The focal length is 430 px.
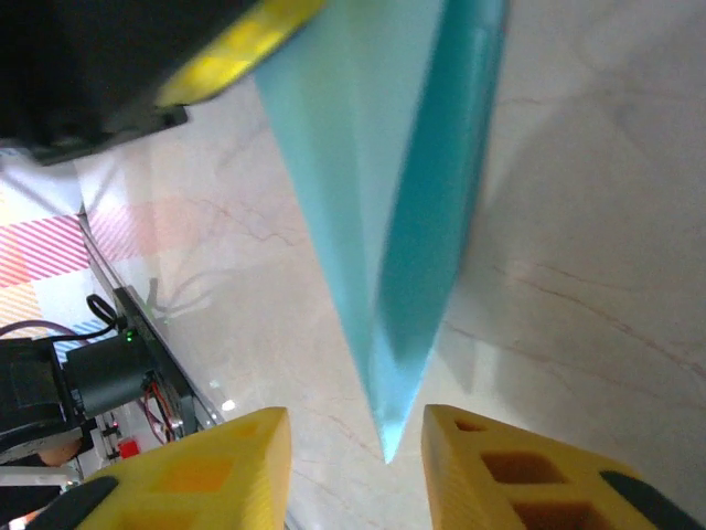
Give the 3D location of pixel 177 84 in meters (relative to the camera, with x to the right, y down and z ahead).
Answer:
(-0.032, -0.034, 0.080)

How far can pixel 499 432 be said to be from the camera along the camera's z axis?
0.075 m

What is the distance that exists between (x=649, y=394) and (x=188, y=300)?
25.3 cm

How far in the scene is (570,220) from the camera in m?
0.075

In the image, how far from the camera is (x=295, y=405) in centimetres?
18.6

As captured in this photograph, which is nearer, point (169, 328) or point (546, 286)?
point (546, 286)

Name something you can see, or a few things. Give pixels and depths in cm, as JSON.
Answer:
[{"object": "pale table", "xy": [596, 221], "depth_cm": 7.2}, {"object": "narrow dart", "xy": [387, 221], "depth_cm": 10.9}]

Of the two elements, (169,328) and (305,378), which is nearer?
(305,378)

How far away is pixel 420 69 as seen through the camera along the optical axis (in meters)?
0.090

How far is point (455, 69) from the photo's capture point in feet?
0.273

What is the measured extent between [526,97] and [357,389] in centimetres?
10.1

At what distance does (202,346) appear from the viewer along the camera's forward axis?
27.5cm

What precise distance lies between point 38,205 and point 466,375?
655mm

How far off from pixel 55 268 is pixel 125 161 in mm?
410

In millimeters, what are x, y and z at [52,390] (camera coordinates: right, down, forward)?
(-231, 96, 335)

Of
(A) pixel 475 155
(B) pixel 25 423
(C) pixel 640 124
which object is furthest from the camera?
(B) pixel 25 423

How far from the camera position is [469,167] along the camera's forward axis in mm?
87

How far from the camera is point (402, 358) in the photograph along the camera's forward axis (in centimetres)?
11.0
